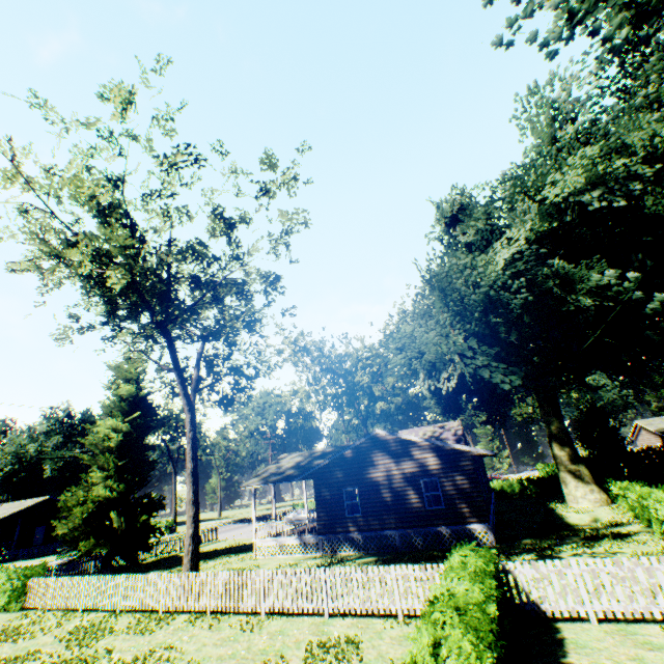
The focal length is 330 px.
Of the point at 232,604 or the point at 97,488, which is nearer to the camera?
the point at 232,604

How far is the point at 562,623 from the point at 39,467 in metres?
78.5

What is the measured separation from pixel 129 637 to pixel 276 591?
5202mm

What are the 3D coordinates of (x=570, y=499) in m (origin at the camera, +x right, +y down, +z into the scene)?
(16.66, 11.73, 23.23)

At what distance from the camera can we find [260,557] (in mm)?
22125

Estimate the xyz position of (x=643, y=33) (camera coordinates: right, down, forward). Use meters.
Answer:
(13.40, -12.82, 14.27)

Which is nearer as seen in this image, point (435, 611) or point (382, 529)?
point (435, 611)

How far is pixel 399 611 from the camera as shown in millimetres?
10117

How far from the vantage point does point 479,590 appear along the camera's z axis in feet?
23.1

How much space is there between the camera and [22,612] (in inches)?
645

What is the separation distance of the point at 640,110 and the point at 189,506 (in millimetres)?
41108

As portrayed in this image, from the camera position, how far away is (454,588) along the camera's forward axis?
6797 mm

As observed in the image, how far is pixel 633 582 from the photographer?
8.30 metres

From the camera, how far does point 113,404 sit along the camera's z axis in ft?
87.8

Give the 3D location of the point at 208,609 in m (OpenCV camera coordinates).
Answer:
(-4.73, 10.59, 12.66)

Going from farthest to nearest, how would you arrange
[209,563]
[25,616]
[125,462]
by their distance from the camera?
[125,462] → [209,563] → [25,616]

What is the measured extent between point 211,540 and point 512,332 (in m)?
33.6

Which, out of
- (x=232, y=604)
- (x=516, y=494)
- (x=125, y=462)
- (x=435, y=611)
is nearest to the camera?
(x=435, y=611)

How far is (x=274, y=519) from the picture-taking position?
82.3 feet

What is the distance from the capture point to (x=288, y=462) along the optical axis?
26578 millimetres

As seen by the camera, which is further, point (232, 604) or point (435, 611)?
point (232, 604)

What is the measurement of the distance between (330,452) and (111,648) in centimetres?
1696

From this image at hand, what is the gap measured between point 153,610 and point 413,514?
1331cm
